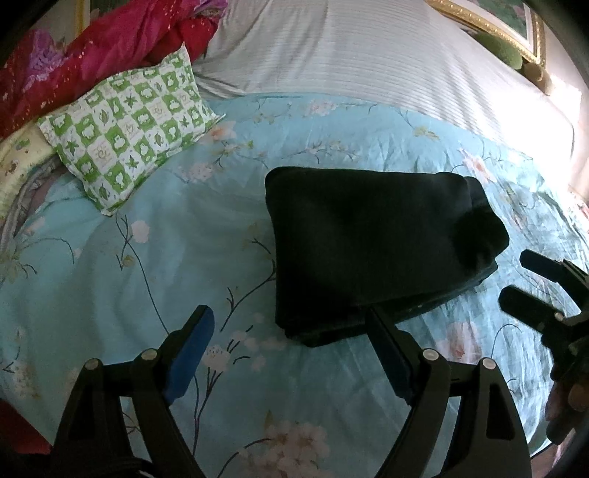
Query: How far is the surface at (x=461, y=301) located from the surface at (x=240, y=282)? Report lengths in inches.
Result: Roughly 9.4 inches.
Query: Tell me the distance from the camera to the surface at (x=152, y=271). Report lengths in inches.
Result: 8.5 inches from the camera.
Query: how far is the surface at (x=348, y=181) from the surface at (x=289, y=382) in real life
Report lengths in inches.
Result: About 7.0 inches apart.
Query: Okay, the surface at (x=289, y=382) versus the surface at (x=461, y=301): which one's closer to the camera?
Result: The closer one is the surface at (x=289, y=382).
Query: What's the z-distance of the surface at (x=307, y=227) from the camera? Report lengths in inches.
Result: Depth: 6.9 inches.
